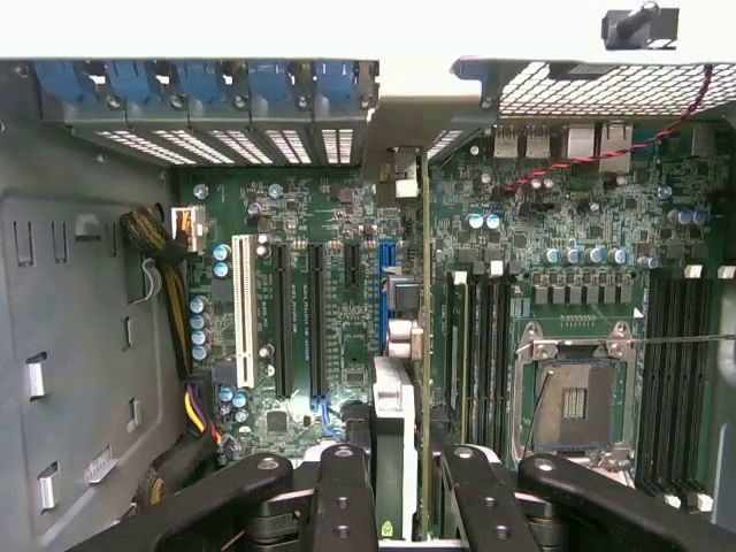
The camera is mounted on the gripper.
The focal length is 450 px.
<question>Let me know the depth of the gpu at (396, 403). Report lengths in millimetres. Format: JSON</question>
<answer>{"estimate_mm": 130}</answer>
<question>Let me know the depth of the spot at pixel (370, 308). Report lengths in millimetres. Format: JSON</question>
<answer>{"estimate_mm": 266}</answer>
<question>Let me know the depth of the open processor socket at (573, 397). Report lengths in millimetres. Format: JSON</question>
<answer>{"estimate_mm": 277}</answer>
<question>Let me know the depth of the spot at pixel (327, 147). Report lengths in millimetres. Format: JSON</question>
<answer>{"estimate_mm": 199}</answer>
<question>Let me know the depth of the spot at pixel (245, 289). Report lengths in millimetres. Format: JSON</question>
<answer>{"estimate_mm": 248}</answer>
